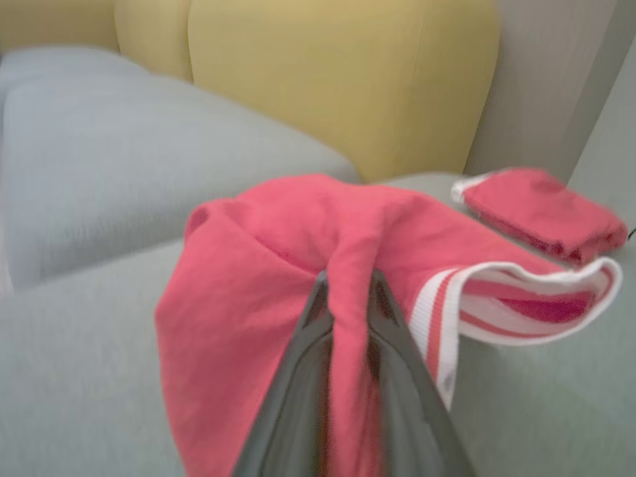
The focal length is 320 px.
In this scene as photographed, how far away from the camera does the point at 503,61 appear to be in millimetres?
716

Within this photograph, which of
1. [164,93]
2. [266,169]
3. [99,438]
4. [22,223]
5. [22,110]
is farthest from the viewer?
[164,93]

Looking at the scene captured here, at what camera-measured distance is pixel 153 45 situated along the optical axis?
5.344 feet

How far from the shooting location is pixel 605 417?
0.18 metres

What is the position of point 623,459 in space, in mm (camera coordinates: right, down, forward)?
(178, 130, 160)

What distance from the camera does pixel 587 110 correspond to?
2.270 ft

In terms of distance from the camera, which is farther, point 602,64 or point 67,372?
point 602,64

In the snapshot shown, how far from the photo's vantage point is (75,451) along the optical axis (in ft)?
0.51

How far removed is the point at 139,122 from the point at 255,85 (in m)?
0.42

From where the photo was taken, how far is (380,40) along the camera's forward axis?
61.1 cm

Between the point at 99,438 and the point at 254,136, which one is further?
the point at 254,136

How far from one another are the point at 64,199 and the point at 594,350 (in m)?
0.60

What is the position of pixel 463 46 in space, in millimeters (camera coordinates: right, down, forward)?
(280, -372, 607)

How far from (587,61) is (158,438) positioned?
2.883 feet

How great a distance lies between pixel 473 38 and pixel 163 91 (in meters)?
0.84

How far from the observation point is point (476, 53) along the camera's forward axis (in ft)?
2.09

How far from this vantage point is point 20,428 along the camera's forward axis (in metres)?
0.16

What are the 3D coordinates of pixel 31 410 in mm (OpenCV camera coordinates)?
(-151, 91, 173)

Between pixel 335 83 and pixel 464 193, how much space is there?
47.1cm

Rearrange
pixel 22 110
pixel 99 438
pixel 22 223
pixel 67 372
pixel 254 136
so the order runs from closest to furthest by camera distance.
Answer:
pixel 99 438
pixel 67 372
pixel 22 223
pixel 254 136
pixel 22 110

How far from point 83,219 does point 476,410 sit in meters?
0.47

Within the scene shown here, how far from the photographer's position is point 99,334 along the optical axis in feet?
0.72

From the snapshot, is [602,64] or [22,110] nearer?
[602,64]
